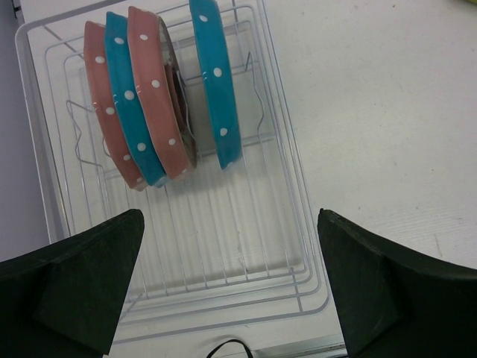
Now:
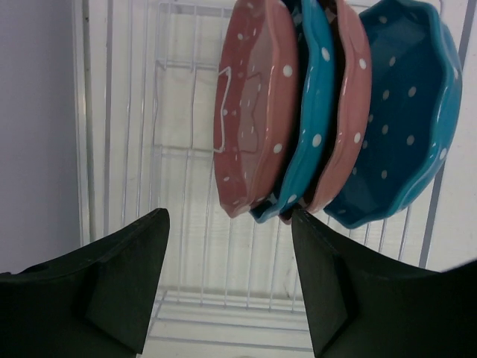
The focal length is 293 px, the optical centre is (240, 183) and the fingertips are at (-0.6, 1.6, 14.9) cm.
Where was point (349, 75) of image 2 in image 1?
[131, 43]
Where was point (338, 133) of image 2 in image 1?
[136, 86]
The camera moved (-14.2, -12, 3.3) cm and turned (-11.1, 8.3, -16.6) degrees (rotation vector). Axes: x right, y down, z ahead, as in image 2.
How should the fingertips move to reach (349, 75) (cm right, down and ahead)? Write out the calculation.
In image 1: (131, 43)
Lens distortion: small
With the camera's turn undone = (131, 43) rotated by (11.1, -8.3, 16.6) degrees = (125, -86)
Parallax in x = 125 - 349 = -224 px
Pixels from centre = 125 - 240 = -115 px
Depth = (focal length × move right - pixels from centre × move ahead) / parallax = (293 × (-14.2) - (-115) × 3.3) / (-224) = (-4160.6 - (-379.5)) / (-224) = -3781.1 / (-224) = 16.9 cm
Right of the camera = (x - centre x) × depth / focal length = (349 - 240) × 16.9 / 293 = 6.3 cm
Down from the camera = (y - centre y) × depth / focal length = (75 - 183) × 16.9 / 293 = -6.2 cm
Offset = (right, down, depth) - fingertips = (6.3, -6.2, 16.9) - (-0.6, 1.6, 14.9) = (6.9, -7.8, 2.0) cm
Between the fingers? no
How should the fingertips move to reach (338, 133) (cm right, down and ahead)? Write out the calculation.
In image 1: (136, 86)
Lens distortion: small
With the camera's turn undone = (136, 86) rotated by (11.1, -8.3, 16.6) degrees = (119, -28)
Parallax in x = 119 - 338 = -219 px
Pixels from centre = 119 - 240 = -121 px
Depth = (focal length × move right - pixels from centre × move ahead) / parallax = (293 × (-14.2) - (-121) × 3.3) / (-219) = (-4160.6 - (-399.3)) / (-219) = -3761.3 / (-219) = 17.2 cm
Right of the camera = (x - centre x) × depth / focal length = (338 - 240) × 17.2 / 293 = 5.8 cm
Down from the camera = (y - centre y) × depth / focal length = (133 - 183) × 17.2 / 293 = -2.9 cm
Offset = (right, down, depth) - fingertips = (5.8, -2.9, 17.2) - (-0.6, 1.6, 14.9) = (6.4, -4.5, 2.3) cm
Between the fingers? no
